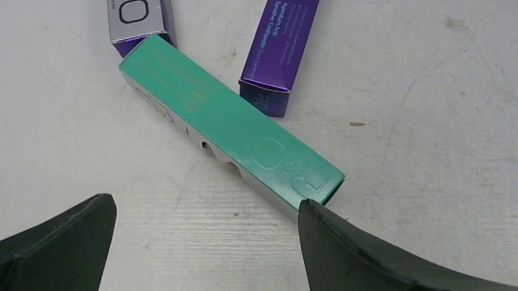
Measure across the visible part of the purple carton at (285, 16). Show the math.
True size ~ 3.9 cm
Edges: (263, 10), (312, 25)
Size in the image = sqrt((312 - 263)**2 + (25 - 10)**2) = 51 px
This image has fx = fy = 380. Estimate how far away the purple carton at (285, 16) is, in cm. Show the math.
Depth = focal length * true size / size in the image = 380 * 3.9 / 51 = 29.1 cm
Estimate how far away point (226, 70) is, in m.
0.333
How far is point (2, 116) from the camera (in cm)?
34.5
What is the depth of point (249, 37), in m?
0.341
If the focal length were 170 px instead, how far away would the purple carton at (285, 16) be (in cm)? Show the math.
Depth = focal length * true size / size in the image = 170 * 3.9 / 51 = 13.0 cm
